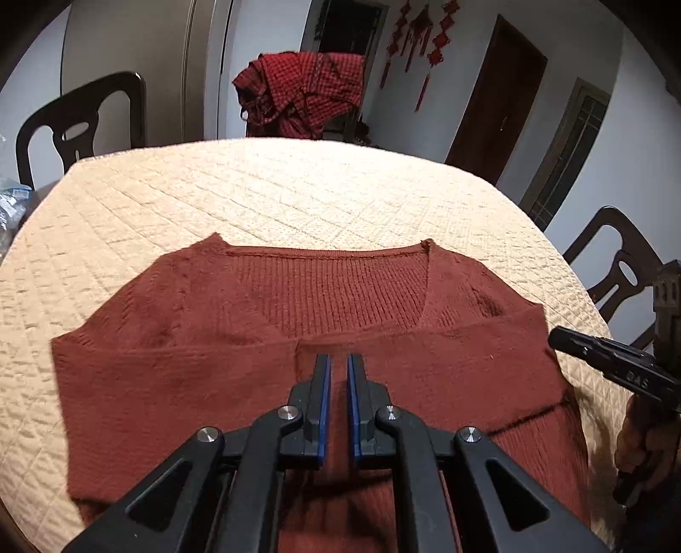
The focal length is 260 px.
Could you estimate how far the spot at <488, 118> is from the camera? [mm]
1766 millimeters
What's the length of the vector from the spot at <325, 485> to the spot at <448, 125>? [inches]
98.5 inches
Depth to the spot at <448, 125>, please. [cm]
180.1 centimeters
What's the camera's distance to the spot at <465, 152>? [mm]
1995 millimeters
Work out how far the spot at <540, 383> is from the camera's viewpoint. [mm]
151 millimeters
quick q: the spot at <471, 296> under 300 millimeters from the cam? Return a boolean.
true
